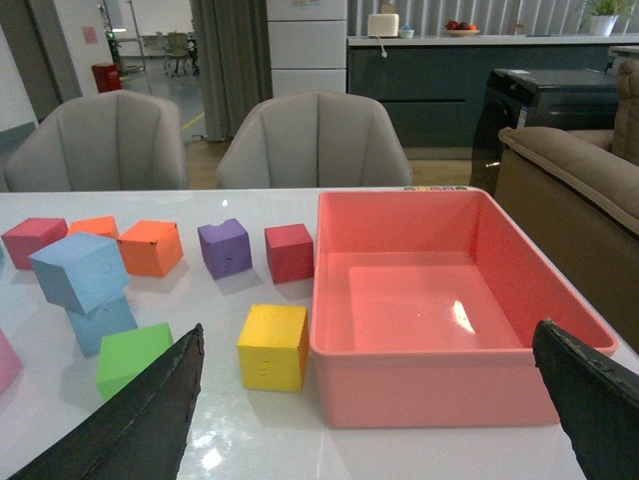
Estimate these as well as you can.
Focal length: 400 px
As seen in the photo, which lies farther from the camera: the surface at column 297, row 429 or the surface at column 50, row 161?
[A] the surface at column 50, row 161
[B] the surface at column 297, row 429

A

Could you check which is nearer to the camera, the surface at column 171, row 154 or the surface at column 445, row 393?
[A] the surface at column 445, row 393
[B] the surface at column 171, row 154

A

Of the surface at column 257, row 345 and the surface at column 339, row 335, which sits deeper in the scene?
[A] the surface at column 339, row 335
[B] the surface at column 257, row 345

A

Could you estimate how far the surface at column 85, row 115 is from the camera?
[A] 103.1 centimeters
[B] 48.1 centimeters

A

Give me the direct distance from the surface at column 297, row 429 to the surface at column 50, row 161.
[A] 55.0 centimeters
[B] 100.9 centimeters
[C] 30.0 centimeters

B

